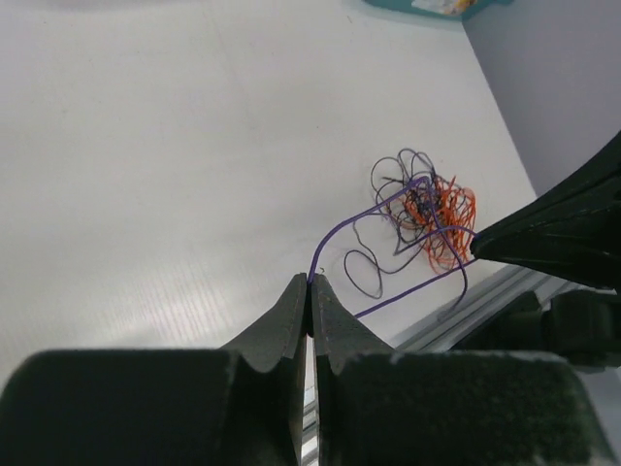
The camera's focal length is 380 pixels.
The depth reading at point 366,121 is 49.7 cm.
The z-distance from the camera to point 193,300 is 32.9 cm.
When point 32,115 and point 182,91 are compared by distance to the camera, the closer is point 32,115.
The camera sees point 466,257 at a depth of 52.1 cm.
